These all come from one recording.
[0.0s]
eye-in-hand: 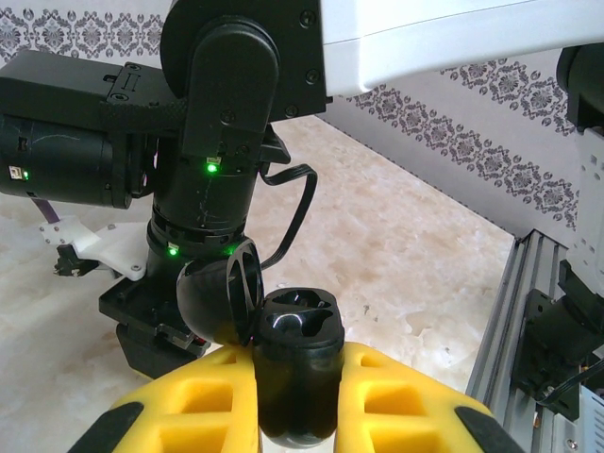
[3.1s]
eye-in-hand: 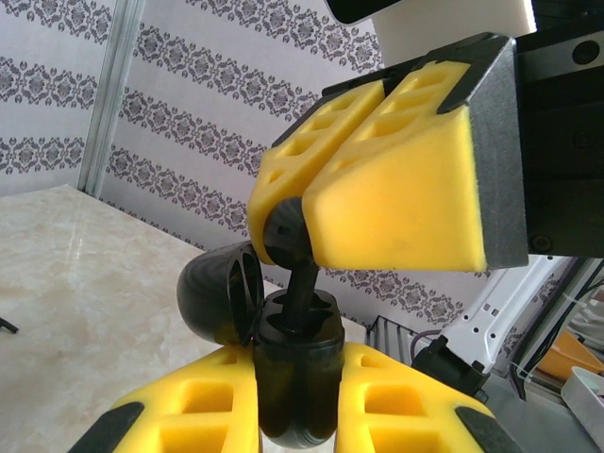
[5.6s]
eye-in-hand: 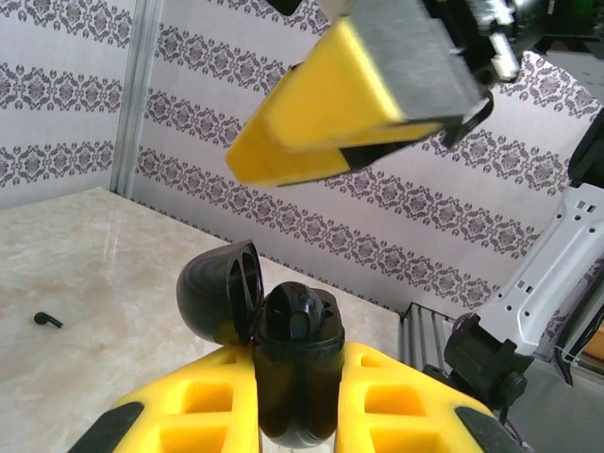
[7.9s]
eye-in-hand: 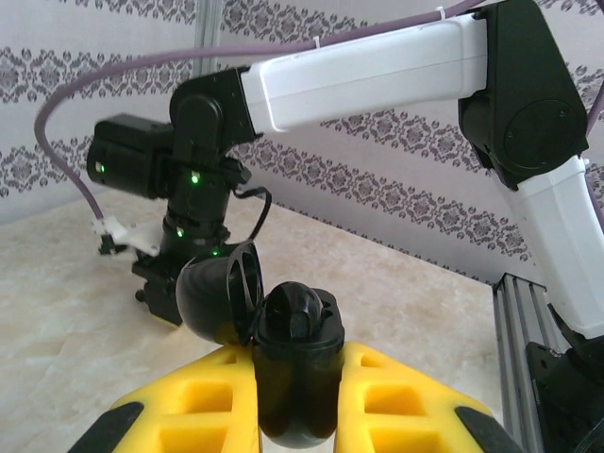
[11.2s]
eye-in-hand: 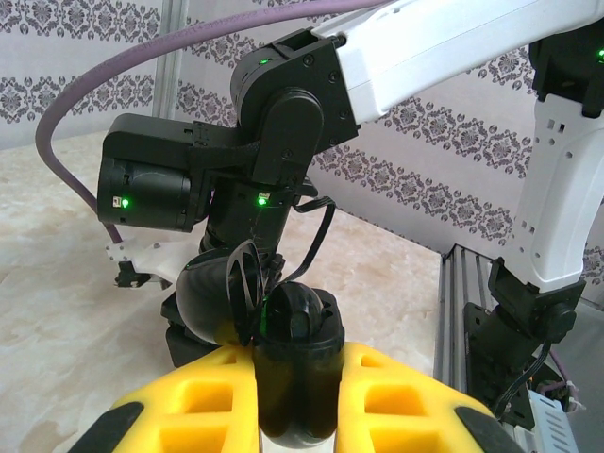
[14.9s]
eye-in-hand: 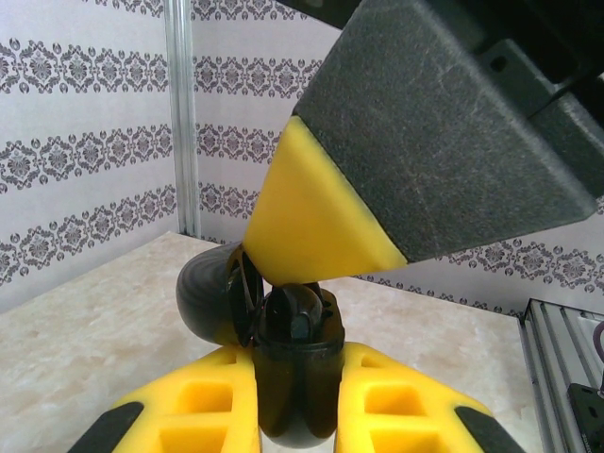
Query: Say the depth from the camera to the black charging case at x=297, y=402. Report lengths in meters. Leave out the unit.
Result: 0.07
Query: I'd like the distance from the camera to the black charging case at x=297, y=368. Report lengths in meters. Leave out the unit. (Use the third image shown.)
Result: 0.07
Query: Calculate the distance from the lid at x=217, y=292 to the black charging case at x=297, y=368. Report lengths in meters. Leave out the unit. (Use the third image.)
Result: 0.02
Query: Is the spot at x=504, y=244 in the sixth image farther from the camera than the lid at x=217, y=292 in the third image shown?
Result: yes
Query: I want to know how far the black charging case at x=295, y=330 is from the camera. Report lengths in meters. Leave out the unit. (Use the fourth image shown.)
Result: 0.08
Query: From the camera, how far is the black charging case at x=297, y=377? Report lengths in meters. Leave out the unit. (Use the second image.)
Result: 0.07
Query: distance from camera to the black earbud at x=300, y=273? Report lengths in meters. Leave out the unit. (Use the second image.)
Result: 0.08
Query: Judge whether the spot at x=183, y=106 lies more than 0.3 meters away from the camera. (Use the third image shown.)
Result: yes
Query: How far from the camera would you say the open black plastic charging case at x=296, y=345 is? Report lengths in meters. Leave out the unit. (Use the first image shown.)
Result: 0.07
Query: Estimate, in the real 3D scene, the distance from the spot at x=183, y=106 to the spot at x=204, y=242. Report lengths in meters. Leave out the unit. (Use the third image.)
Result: 0.31
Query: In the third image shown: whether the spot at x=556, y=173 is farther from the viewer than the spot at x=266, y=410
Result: yes
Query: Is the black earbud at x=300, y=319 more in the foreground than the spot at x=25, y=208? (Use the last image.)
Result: yes
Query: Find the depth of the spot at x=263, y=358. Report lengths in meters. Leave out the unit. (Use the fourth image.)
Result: 0.07
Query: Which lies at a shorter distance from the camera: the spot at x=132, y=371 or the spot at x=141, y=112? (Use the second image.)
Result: spot at x=132, y=371
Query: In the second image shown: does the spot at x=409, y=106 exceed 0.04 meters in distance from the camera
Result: yes
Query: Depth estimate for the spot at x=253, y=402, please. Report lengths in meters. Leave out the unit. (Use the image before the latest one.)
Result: 0.06
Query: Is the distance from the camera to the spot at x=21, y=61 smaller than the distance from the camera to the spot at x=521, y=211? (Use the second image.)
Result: no
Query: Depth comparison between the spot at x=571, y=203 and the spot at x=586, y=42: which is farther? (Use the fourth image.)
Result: spot at x=586, y=42
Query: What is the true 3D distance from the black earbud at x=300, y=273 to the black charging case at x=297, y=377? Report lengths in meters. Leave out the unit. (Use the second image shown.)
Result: 0.02
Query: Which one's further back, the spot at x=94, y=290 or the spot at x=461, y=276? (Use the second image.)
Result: spot at x=461, y=276
